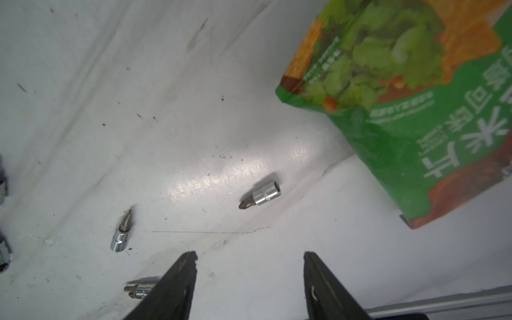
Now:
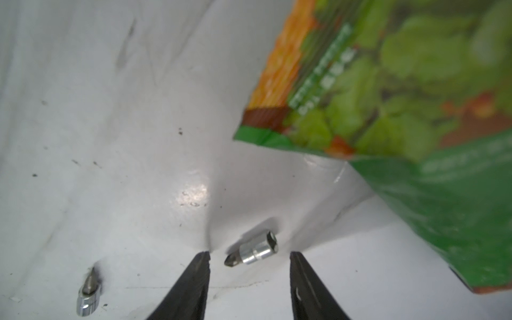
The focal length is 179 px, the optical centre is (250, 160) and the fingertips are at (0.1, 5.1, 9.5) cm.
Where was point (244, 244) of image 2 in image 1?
[256, 191]
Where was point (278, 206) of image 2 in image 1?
[284, 161]
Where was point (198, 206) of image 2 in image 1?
[225, 158]
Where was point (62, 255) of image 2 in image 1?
[105, 198]
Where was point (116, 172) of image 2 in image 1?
[168, 126]
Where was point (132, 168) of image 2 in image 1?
[181, 123]
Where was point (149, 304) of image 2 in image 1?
[168, 249]
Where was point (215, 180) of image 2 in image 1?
[240, 138]
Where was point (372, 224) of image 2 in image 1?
[348, 180]
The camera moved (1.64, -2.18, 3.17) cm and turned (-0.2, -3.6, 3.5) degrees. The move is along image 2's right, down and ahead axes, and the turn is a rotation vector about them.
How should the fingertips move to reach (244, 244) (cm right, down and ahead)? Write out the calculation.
Same point in image 1: (256, 191)
Lens distortion: small
Without the rotation = (256, 191) rotated by (0.2, 3.6, -3.5) degrees = (269, 190)
Disparity in y = 190 − 244 = -54 px
Pixels from centre = 190 − 160 = 30 px
Depth = (focal length × move down − pixels from centre × move ahead) / disparity = (179 × (-2.18) − 30 × 3.17) / (-54) = (-390.22 − 95.1) / (-54) = -485.32 / (-54) = 9.0 cm
Right of the camera ≈ -0.3 cm
Down from the camera ≈ 3.9 cm
From the fingertips = (right, down, depth) − fingertips = (-0.3, 3.9, 9.0) − (0.1, 5.1, 9.5) = (-0.4, -1.2, -0.5) cm
Would closing now pinch that exact spot? maybe
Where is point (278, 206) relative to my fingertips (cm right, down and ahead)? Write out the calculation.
Same point in image 1: (284, 161)
Lens distortion: small
Without the rotation = (284, 161) rotated by (0.2, 3.6, -3.5) degrees = (296, 158)
Disparity in y = 158 − 206 = -48 px
Pixels from centre = 158 − 160 = -2 px
Depth = (focal length × move down − pixels from centre × move ahead) / disparity = (179 × (-2.18) − (-2) × 3.17) / (-48) = (-390.22 − (-6.34)) / (-48) = -383.88 / (-48) = 8.0 cm
Right of the camera ≈ 1.3 cm
Down from the camera ≈ 1.9 cm
From the fingertips = (right, down, depth) − fingertips = (1.3, 1.9, 8.0) − (0.1, 5.1, 9.5) = (1.2, -3.2, -1.5) cm
Would closing now pinch that exact spot? no
